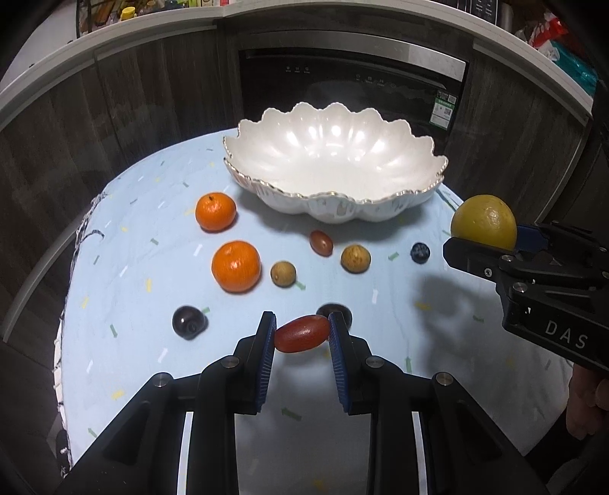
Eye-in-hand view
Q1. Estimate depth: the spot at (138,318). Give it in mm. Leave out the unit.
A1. 181

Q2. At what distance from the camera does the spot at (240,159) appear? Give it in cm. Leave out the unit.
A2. 27.3

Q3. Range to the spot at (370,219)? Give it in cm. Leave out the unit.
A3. 22.3

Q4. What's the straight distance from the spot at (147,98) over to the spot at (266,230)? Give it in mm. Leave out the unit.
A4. 499

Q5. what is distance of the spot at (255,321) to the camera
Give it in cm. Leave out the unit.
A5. 18.7

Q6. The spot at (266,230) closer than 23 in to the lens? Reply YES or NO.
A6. YES

